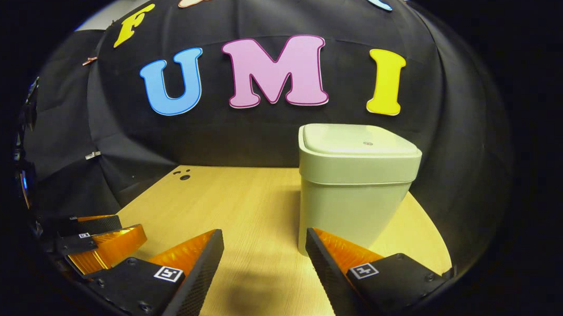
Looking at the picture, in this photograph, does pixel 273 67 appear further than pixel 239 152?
No

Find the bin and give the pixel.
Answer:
[353,198]

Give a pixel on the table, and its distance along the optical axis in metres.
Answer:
[240,198], 0.577 metres

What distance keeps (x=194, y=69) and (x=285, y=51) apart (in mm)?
342

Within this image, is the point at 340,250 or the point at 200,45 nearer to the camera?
the point at 340,250

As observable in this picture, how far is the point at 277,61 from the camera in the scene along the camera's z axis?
475 millimetres

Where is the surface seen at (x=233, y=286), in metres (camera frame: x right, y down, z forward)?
(-0.092, 0.312, 0.244)

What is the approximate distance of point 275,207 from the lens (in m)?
0.522

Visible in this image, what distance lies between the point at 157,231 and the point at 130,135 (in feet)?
2.224

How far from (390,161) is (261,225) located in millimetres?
386

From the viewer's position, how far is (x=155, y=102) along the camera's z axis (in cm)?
53.0

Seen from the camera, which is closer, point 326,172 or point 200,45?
point 326,172

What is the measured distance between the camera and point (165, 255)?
7.4cm

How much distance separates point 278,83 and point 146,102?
0.604 metres

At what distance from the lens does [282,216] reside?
0.477 meters

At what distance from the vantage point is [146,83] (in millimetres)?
475

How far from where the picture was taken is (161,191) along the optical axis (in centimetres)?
59.4

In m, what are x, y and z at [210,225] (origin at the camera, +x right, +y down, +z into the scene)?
(-0.209, 0.232, 0.430)

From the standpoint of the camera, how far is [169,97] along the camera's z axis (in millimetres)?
532
